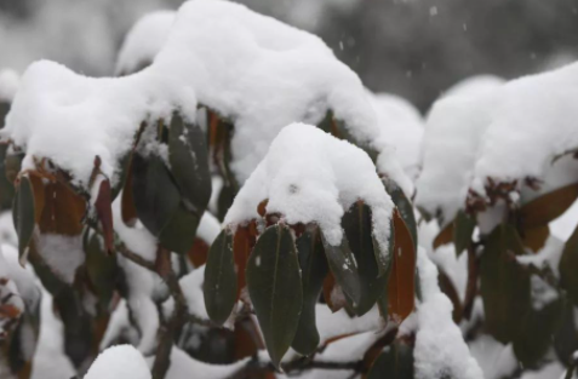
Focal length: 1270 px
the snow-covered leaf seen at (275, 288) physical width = 4.3 cm.
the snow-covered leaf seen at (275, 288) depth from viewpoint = 103.8 cm.
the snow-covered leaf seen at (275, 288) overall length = 11.5 cm.
